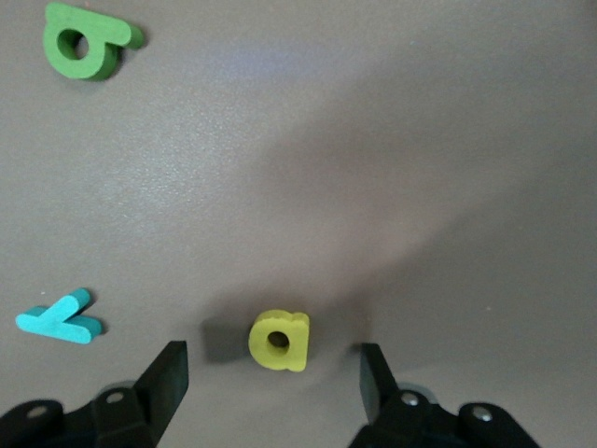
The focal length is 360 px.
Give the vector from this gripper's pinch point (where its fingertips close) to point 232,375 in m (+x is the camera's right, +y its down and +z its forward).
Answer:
(-0.020, 0.009, 0.001)

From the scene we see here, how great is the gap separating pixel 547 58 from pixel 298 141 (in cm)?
9.2

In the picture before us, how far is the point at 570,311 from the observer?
0.471 ft

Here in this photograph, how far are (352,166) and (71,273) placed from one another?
0.132 metres

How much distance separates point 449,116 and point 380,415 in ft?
0.342

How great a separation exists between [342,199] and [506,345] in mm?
92

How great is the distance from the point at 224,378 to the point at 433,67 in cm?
15.6

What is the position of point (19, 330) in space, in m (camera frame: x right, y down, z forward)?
(-0.134, 0.050, 0.170)

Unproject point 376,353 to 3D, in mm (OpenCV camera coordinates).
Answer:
(29, 50, 140)

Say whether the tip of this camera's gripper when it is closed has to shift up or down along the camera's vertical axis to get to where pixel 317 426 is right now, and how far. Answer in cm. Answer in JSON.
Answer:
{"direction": "down", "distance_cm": 3.3}

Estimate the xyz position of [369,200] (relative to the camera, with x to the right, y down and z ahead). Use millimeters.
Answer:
(27, -10, 141)

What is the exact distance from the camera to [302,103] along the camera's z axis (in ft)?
0.446

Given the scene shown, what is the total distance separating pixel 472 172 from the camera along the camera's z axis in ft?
0.445

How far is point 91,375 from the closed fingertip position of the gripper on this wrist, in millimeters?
91

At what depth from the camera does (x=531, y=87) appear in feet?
0.419

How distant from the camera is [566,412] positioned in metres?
0.153

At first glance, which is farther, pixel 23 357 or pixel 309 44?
pixel 23 357

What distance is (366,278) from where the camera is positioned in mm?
149

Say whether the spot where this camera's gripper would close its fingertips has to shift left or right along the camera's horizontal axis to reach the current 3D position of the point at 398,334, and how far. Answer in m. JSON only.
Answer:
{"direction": "right", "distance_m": 0.052}

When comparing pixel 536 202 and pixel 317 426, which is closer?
pixel 536 202

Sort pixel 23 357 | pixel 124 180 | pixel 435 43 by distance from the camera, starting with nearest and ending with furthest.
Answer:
pixel 435 43 → pixel 124 180 → pixel 23 357

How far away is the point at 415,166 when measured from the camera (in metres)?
0.137

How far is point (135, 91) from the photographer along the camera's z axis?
14.1cm

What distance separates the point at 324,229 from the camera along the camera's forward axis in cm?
14.6

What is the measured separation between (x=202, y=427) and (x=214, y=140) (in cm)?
13.5

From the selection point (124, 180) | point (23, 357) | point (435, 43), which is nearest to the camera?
point (435, 43)

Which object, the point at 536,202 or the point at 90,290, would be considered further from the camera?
the point at 90,290
